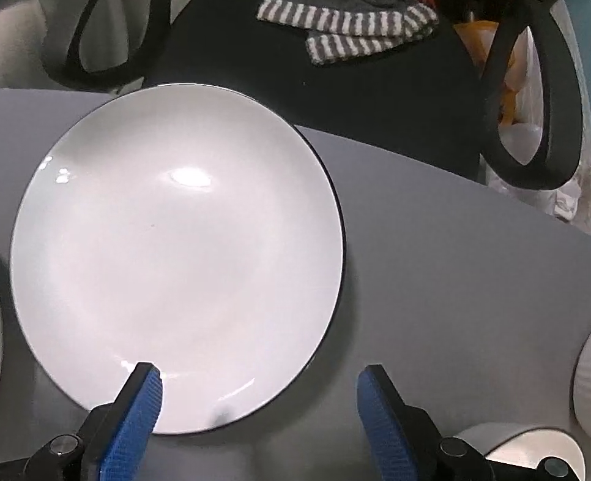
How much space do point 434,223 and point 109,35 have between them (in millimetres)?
1037

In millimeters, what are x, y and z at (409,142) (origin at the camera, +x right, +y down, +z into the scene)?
(152, -131, 474)

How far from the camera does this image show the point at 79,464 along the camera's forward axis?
0.203 ft

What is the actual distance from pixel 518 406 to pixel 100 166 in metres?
0.302

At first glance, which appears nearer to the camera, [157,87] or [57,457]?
[57,457]

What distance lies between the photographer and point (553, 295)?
0.711ft

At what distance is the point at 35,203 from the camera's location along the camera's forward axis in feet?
0.566

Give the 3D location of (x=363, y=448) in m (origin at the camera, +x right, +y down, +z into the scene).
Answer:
(0.043, 0.122, 0.198)

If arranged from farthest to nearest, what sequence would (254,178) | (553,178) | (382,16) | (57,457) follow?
(382,16) > (553,178) > (254,178) > (57,457)

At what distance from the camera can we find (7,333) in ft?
0.652

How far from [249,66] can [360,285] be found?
1.288 feet

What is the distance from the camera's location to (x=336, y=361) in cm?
20.6

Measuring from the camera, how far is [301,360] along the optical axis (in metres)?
0.160

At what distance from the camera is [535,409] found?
204 millimetres

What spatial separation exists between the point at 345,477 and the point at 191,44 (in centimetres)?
55.1

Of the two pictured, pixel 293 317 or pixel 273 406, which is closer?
pixel 293 317

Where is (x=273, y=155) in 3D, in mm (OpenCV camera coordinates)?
(-10, -42, 182)

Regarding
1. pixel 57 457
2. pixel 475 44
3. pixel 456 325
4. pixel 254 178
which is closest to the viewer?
pixel 57 457

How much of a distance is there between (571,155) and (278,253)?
32.9cm

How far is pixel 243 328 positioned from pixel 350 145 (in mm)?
126

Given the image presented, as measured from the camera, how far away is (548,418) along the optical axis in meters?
0.203

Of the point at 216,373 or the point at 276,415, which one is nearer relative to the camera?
the point at 216,373

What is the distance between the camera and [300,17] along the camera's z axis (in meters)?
0.481
